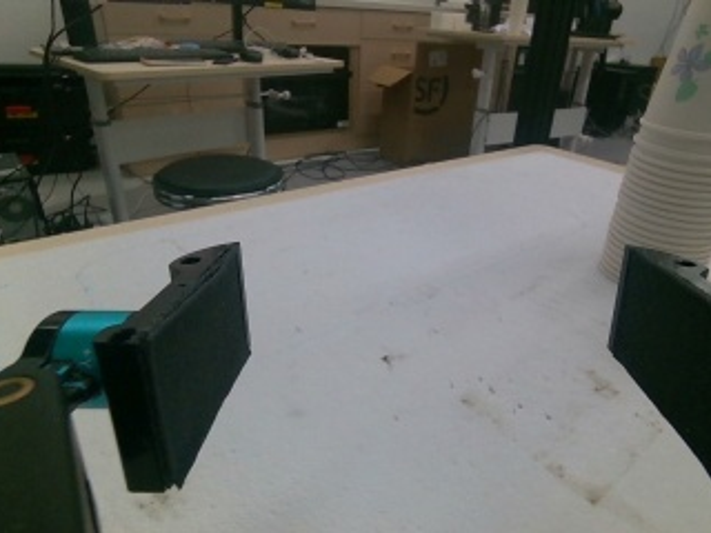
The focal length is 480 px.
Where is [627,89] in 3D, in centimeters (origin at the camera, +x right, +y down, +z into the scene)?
(196.9, -127.8, 334.3)

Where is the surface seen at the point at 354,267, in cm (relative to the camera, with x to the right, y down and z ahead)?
(0.0, 0.1, 36.2)

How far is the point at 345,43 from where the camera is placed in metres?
2.646

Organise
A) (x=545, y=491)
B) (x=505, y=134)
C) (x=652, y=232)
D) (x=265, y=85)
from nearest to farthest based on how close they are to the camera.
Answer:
(x=545, y=491) < (x=652, y=232) < (x=505, y=134) < (x=265, y=85)

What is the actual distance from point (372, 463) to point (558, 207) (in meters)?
0.378

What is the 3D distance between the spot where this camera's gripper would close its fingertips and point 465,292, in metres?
0.229

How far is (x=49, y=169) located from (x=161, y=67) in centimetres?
129.9

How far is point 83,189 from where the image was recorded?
6.989 feet

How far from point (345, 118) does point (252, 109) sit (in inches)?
41.48

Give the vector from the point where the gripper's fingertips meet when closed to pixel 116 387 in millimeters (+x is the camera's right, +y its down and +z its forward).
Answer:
(-51, 10, -43)

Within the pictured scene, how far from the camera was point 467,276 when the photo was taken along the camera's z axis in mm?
353

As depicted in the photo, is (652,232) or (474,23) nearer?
(652,232)

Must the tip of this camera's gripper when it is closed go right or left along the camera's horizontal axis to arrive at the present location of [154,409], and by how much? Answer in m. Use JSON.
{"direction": "left", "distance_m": 0.046}

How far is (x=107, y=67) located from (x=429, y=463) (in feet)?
4.823

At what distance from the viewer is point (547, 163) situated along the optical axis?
64.0cm

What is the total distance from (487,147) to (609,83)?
1.689 meters

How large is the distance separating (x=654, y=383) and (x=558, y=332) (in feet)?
0.713

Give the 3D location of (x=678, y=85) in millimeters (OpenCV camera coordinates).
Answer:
(204, -115, 290)

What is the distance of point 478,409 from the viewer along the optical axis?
0.234 m

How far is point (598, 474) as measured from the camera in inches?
7.91

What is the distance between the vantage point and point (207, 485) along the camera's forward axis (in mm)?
196

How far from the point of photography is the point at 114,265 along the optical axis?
35.6 cm

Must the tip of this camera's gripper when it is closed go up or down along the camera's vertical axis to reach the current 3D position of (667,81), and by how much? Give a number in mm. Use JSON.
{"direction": "up", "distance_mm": 128}

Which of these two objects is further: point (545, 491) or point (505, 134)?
point (505, 134)

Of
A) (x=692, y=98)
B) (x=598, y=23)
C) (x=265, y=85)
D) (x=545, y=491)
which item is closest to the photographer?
(x=545, y=491)

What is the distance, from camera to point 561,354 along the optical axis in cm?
27.3

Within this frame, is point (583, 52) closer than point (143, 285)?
No
